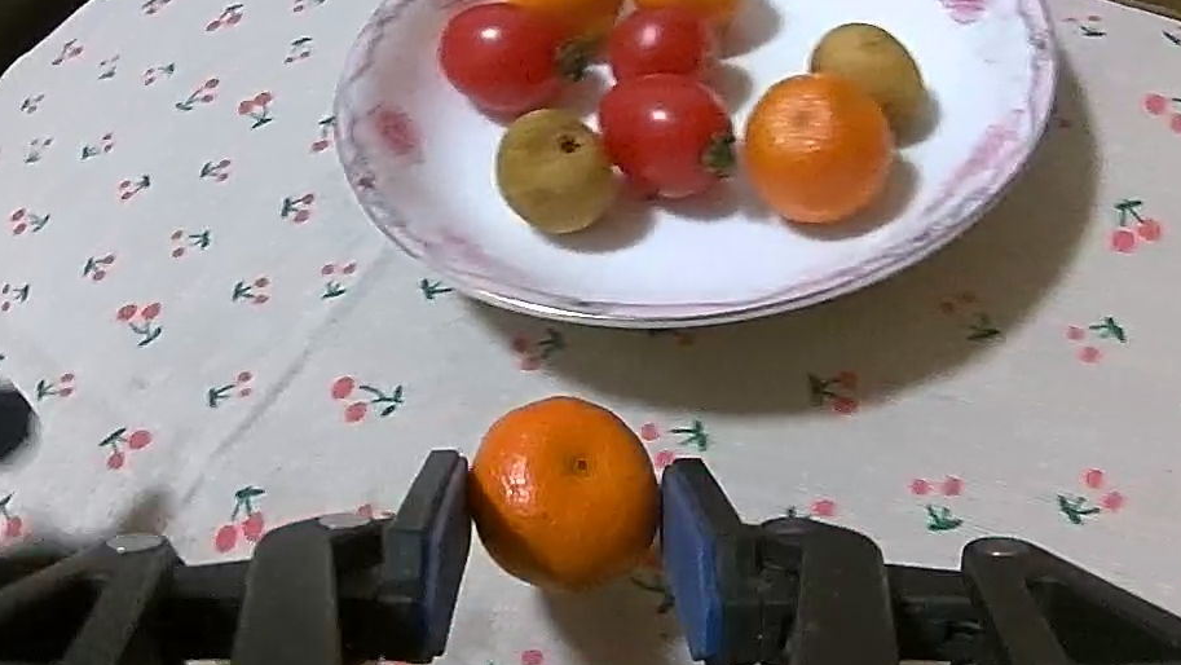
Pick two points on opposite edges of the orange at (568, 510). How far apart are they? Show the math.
Real size ≈ 2.9 cm
Edges: (532, 402), (593, 584)
Size in pixels = √((593 − 532)² + (584 − 402)²) = 192 px
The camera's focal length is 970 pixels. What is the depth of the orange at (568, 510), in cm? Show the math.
Distance from the camera = focal length × real size ÷ size in pixels = 970 × 2.9 ÷ 192 = 14.7 cm
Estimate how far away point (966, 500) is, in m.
0.18
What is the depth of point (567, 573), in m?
0.14
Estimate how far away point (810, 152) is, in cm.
20.6
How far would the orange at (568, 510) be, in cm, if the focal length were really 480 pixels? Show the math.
Distance from the camera = focal length × real size ÷ size in pixels = 480 × 2.9 ÷ 192 = 7.2 cm
